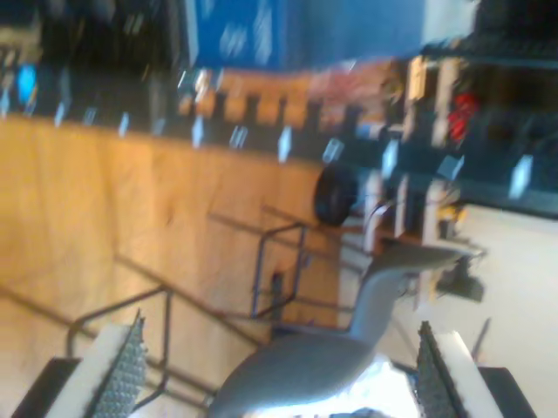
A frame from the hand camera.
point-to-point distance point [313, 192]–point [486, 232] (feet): 3.1
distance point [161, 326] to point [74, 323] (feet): 1.3
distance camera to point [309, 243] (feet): 9.0
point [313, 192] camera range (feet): 8.8
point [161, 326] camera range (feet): 6.2
